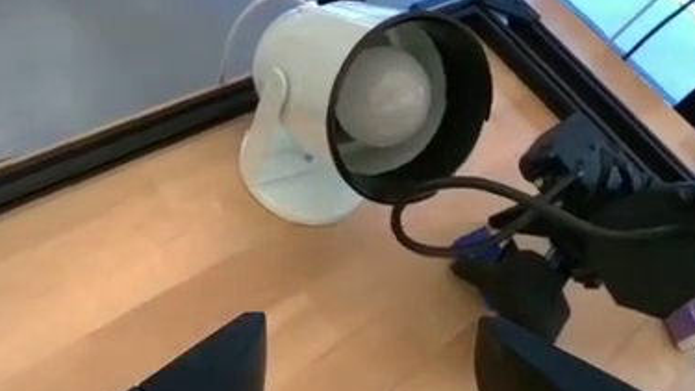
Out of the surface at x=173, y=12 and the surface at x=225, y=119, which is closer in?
The surface at x=225, y=119.
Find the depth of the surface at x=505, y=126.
Approx. 0.609 m.
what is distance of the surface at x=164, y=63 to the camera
Approx. 1.668 m.
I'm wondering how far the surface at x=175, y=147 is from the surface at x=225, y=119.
Approx. 0.049 m.
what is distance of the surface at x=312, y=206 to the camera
Approx. 0.456 m.
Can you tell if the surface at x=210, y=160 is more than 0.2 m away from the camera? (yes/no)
Yes.
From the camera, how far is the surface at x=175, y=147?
Approx. 0.450 m.
